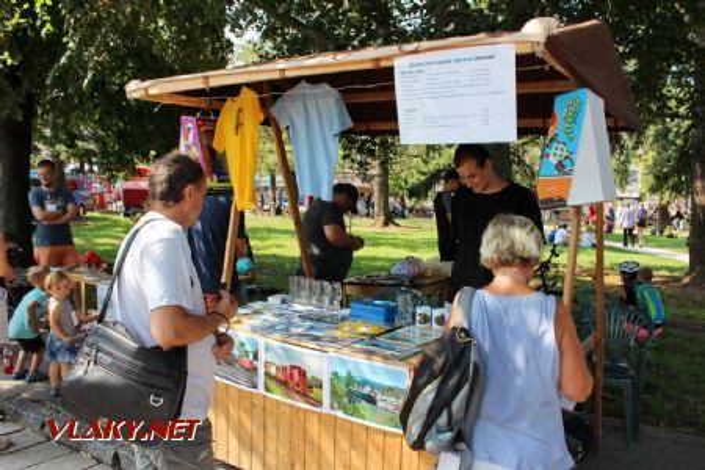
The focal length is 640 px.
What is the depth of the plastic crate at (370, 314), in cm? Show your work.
Opposite edges: (349, 307), (396, 313)
Actual size ≈ 30.1 cm
Size in the image = √((396 − 349)² + (313 − 307)²) = 47 px
Distance from the camera = focal length × actual size ÷ size in the image = 640 × 30.1 ÷ 47 = 409.9 cm
